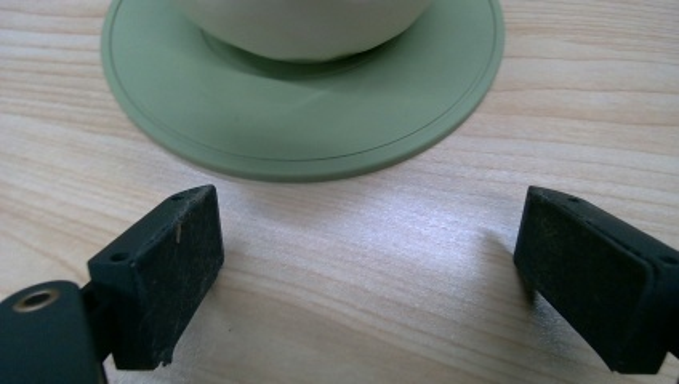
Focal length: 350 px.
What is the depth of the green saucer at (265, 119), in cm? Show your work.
True size ≈ 13.4 cm
Opposite edges: (112, 90), (487, 90)
Size in the image = 487 − 112 = 375 px
Distance = focal length × true size ÷ size in the image = 350 × 13.4 ÷ 375 = 12.5 cm
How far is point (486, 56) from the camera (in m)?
0.131
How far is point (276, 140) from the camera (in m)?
0.113
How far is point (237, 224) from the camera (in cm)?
10.4
